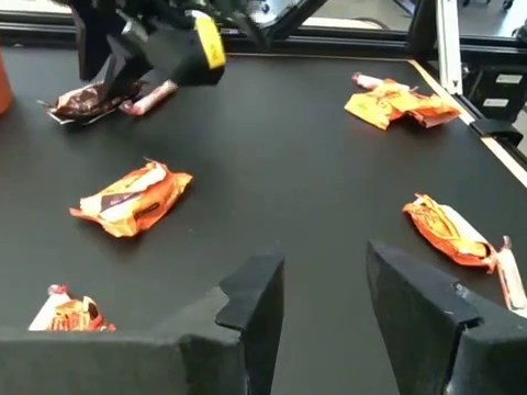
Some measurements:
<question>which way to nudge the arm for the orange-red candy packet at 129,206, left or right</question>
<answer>left</answer>
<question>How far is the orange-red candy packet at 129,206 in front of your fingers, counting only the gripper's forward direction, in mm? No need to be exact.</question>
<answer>123</answer>
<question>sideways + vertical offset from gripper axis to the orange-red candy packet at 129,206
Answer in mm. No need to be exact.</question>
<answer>left 120, down 29</answer>
